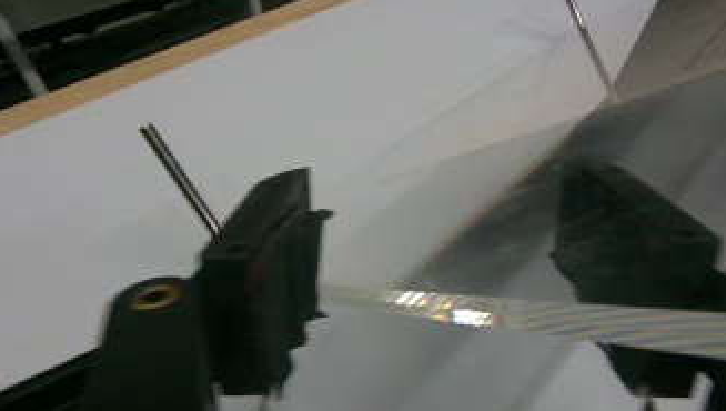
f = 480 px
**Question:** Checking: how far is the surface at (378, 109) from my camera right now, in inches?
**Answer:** That's 12.2 in.

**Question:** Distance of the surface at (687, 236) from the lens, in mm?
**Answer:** About 69 mm from the camera.

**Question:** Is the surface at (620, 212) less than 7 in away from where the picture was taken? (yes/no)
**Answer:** yes

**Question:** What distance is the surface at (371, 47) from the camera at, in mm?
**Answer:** Around 376 mm.

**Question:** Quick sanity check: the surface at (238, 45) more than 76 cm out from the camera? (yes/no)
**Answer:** no

